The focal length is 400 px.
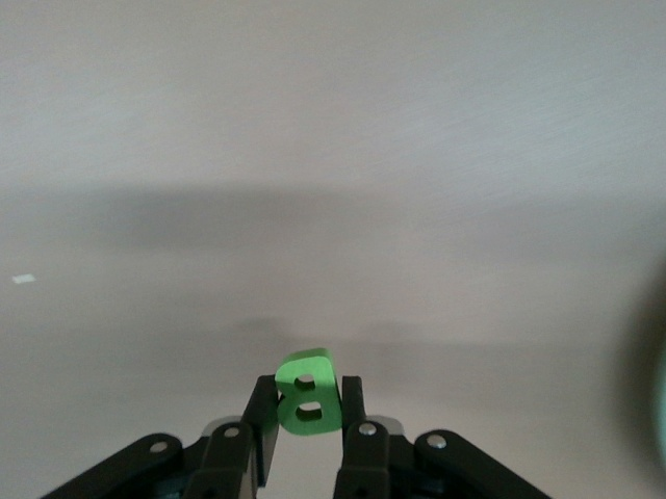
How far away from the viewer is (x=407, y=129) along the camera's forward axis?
7.43 inches

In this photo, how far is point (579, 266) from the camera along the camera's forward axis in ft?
0.647

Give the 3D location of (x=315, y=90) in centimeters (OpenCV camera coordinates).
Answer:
(-0.9, -7.5, 18.7)

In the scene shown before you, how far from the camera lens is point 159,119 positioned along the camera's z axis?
19.2 cm

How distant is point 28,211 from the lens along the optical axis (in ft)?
0.662

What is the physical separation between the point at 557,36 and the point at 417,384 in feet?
0.588

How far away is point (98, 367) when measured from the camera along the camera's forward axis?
21.6 cm

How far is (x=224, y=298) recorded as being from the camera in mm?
207

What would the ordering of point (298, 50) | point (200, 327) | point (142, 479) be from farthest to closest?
point (200, 327), point (298, 50), point (142, 479)

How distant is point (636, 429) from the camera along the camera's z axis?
0.687 feet

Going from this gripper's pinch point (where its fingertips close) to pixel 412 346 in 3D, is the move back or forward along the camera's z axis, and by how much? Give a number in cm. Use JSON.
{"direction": "forward", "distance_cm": 4.4}

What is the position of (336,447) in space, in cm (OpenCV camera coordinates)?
(0.1, 10.8, 22.0)

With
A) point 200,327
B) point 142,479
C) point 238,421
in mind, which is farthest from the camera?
point 200,327

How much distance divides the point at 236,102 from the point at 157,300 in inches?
4.25

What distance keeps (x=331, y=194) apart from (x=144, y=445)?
12.9 cm

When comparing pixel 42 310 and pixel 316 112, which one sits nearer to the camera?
pixel 316 112

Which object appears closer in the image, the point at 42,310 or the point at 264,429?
the point at 264,429

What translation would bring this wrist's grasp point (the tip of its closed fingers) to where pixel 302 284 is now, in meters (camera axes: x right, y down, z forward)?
(-0.006, -0.043, 0.040)

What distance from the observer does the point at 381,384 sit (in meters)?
0.212

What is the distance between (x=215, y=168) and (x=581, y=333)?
0.200 metres

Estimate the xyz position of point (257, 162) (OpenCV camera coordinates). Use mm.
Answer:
(-38, -43, 194)

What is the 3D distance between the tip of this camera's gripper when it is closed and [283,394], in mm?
22

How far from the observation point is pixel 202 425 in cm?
22.0

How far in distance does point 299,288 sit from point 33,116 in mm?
153

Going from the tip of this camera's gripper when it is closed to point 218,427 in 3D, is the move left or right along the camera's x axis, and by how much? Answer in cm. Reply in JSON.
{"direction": "left", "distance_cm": 2.4}

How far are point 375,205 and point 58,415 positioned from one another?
0.209 metres

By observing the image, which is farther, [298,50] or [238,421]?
[298,50]
